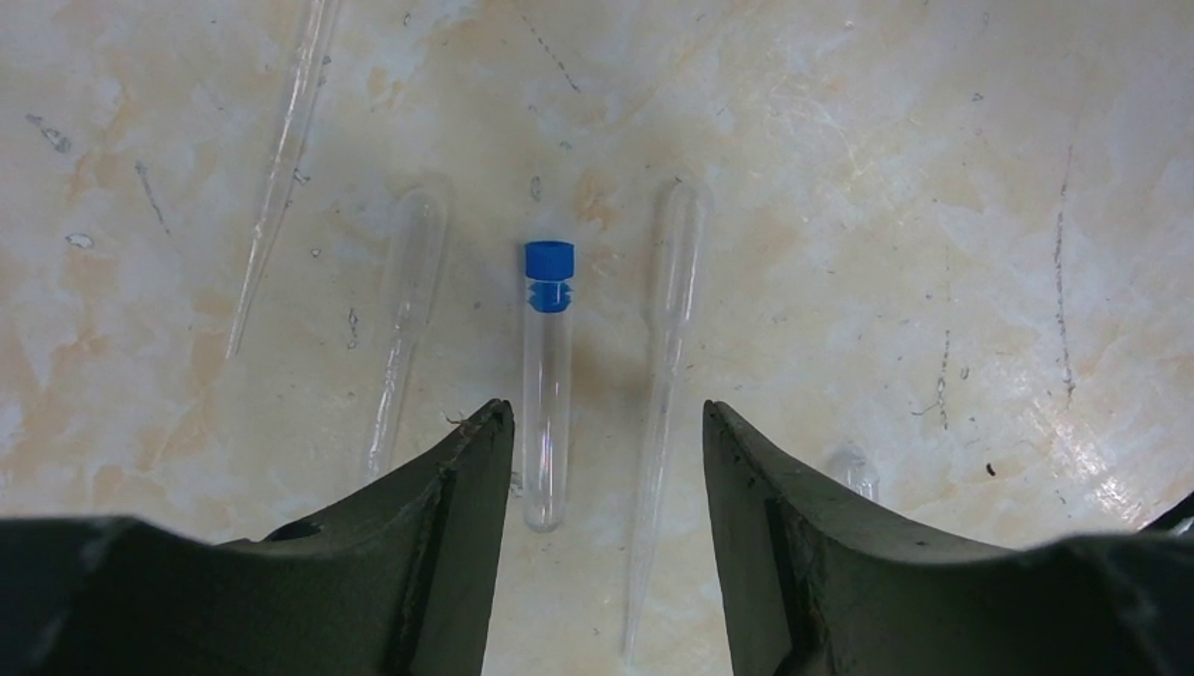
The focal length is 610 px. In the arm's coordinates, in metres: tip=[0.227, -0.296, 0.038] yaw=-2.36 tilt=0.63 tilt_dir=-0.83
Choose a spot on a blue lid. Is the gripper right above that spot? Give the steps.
Blue lid: pixel (549, 254)
Going straight down, the gripper lands at: (604, 384)
Gap right in the image ≈ -0.014 m
Gap up in the image ≈ 0.039 m
Image right, in the arm's axes = (cos(yaw), sin(yaw)) = (cos(-2.36), sin(-2.36)) = (-0.710, -0.704)
Image up, in the arm's axes = (-sin(yaw), cos(yaw)) = (0.704, -0.710)
Move = gap right * image right + gap up * image up = -0.014 * (-0.710, -0.704) + 0.039 * (0.704, -0.710) = (0.037, -0.018) m
Target = tip + move = (0.227, -0.296) + (0.037, -0.018) = (0.264, -0.314) m
Distance to move = sqrt(0.037^2 + (-0.018)^2) = 0.041 m
Lined up (within 0.02 m)? 0.041 >= 0.02, so no
